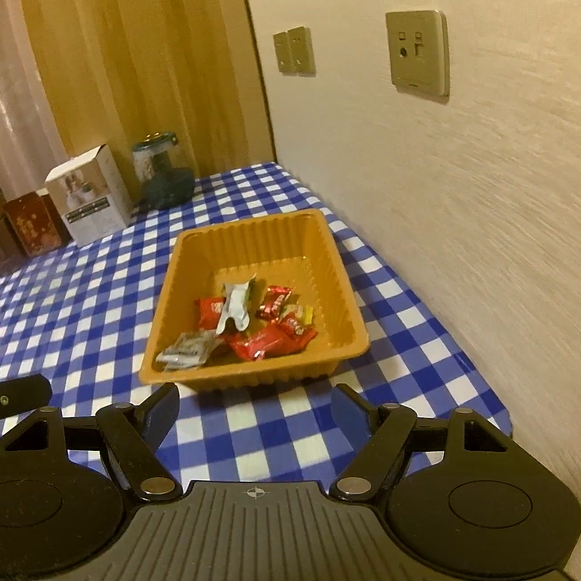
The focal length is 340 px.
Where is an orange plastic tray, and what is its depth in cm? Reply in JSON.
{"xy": [292, 250], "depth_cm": 48.7}
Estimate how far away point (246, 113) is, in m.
0.723
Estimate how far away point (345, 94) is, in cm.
37.9
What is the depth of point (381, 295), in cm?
40.2
